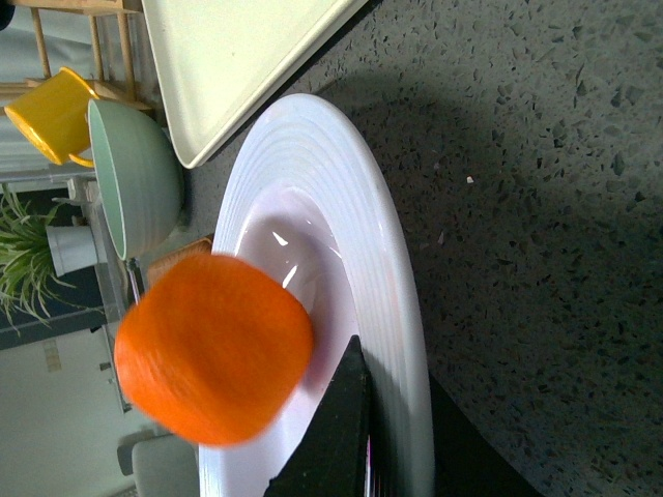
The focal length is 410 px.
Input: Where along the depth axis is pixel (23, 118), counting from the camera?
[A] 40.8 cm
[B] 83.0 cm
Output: A
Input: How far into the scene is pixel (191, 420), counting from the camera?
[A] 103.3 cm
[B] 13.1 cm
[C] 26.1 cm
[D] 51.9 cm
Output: B
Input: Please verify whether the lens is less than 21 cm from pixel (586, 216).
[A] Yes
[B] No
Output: A
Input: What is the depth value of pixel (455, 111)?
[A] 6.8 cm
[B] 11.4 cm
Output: B
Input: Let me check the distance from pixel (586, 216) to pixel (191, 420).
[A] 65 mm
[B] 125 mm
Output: B
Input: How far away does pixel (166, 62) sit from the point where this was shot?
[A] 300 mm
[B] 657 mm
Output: A
